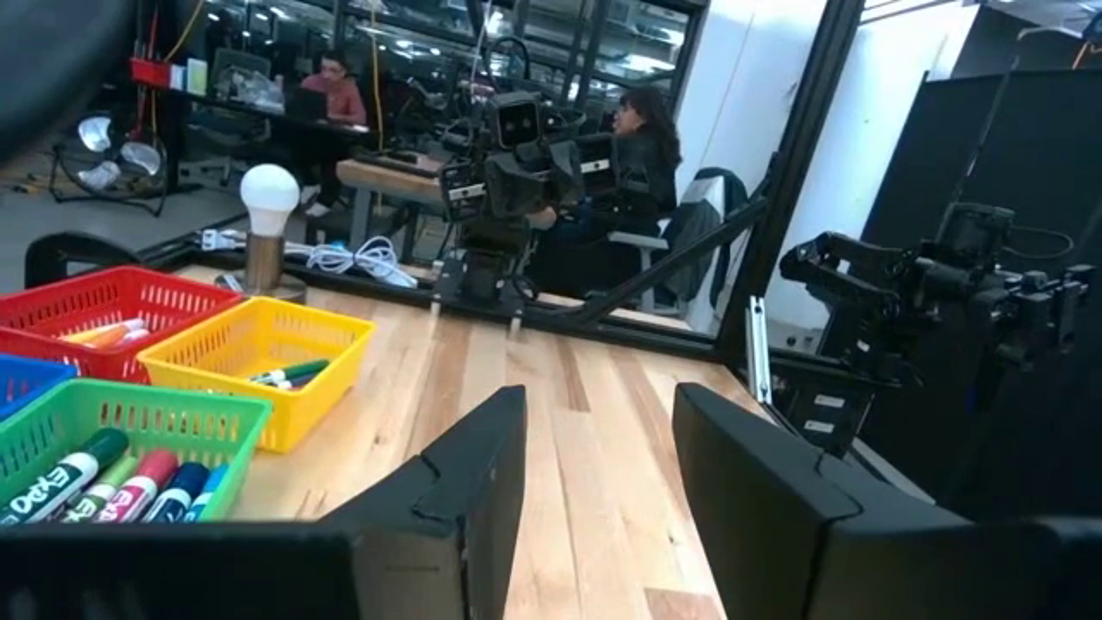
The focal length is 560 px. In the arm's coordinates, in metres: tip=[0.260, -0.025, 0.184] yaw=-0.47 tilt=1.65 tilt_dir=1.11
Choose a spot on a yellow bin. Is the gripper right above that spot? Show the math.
Yellow bin: pixel (283, 372)
Going straight down, the gripper lands: below the image
Offset right in the image ≈ -0.209 m
Offset up in the image ≈ 0.329 m
Image right, in the arm's axes = (cos(yaw), sin(yaw)) = (cos(-0.47), sin(-0.47)) = (0.892, -0.453)
Image up, in the arm's axes = (-sin(yaw), cos(yaw)) = (0.453, 0.892)
Move = offset right * image right + offset up * image up = -0.209 * (0.892, -0.453) + 0.329 * (0.453, 0.892) = (-0.037, 0.388) m
Goal = tip + move = (0.260, -0.025) + (-0.037, 0.388) = (0.223, 0.363) m
Length of the move = sqrt((-0.037)^2 + 0.388^2) = 0.390 m
Lined up (within 0.02 m)? 0.390 >= 0.02, so no
